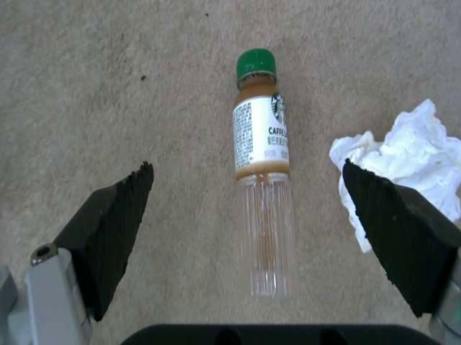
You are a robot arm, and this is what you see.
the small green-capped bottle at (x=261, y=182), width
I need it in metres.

Just about 0.05 metres.

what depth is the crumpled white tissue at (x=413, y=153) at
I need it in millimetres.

Roughly 205 millimetres from the viewpoint.

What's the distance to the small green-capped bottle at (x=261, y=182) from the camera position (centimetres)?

21 centimetres from the camera.

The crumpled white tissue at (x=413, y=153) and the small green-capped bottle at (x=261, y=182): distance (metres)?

My estimate is 0.13 metres.

